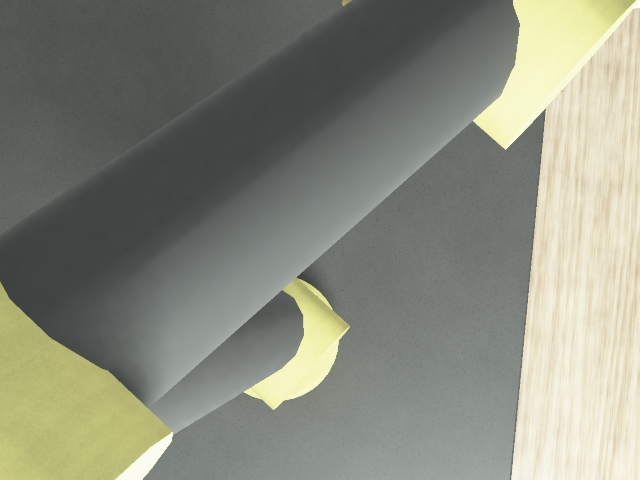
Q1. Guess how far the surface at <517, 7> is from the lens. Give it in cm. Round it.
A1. 47 cm

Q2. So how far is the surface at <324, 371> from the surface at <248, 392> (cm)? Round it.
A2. 7 cm

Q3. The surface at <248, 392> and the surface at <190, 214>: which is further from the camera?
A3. the surface at <248, 392>

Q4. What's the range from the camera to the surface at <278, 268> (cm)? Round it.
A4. 37 cm

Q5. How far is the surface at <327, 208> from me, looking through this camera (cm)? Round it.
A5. 39 cm

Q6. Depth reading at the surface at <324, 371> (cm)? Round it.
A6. 107 cm

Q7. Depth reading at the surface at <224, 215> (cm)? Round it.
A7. 35 cm

